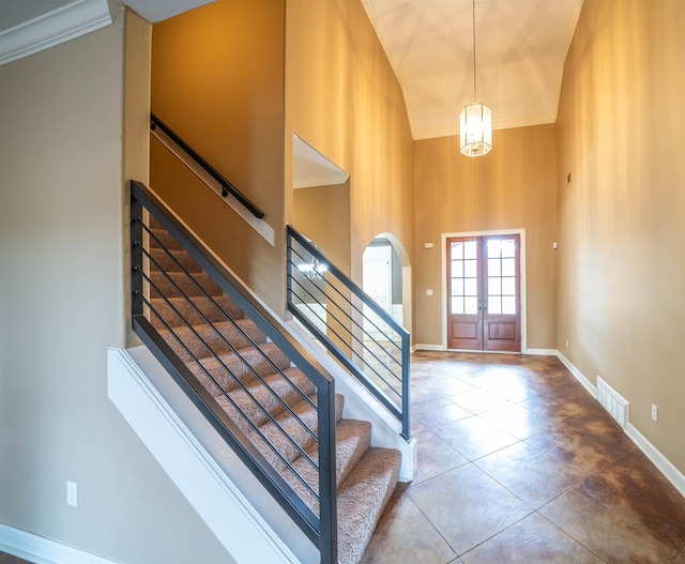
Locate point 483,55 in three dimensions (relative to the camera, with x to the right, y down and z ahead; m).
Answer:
(2.31, -3.73, 6.16)

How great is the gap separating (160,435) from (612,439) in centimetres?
360

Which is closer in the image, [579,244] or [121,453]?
[121,453]

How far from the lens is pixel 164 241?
3148 mm

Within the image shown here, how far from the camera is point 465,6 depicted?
511cm

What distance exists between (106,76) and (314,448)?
6.96 ft

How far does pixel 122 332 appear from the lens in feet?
5.41

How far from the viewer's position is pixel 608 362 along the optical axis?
391cm

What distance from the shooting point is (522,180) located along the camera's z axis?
7.04 meters

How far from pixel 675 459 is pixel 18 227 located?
13.7 feet

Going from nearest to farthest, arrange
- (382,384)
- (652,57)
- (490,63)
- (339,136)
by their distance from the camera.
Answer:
(652,57), (339,136), (382,384), (490,63)

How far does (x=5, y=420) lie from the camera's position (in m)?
1.92

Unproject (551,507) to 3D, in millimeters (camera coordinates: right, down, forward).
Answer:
(1257, 1356, 2252)

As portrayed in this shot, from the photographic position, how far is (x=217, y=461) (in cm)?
147

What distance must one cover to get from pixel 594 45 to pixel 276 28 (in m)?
3.78

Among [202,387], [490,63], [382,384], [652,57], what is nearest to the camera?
[202,387]

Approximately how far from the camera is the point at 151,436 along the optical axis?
1.54 metres

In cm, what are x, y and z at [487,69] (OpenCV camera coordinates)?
(252, -370, 652)

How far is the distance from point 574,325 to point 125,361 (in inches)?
230

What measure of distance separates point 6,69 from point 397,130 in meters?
5.51

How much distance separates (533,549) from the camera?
1.90 metres

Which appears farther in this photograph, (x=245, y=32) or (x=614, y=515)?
(x=245, y=32)

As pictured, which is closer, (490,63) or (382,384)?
(382,384)
